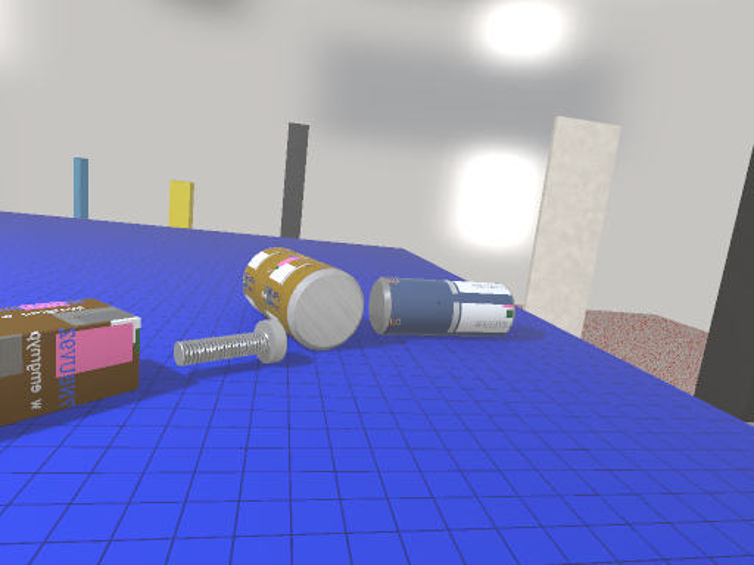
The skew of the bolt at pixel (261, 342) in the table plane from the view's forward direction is 46 deg.
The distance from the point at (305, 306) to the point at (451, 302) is 144 mm.
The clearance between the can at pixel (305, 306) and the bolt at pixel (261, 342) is 15 mm.
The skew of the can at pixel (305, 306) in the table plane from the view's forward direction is 33 deg.
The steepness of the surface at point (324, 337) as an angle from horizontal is 90 deg.
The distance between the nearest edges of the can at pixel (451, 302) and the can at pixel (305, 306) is 29 mm.
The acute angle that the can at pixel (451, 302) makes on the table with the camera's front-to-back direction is 71 deg.
